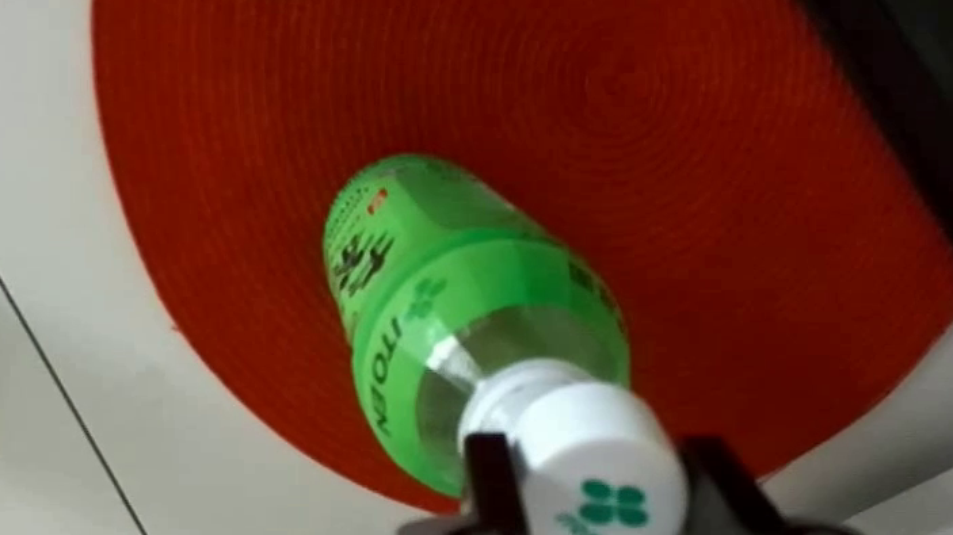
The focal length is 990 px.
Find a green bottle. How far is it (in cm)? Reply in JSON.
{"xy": [480, 317], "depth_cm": 21.1}
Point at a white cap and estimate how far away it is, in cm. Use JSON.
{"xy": [595, 453], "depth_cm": 16.2}
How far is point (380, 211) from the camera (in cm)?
29.7
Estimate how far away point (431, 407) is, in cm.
21.5
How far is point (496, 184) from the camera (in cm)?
37.5
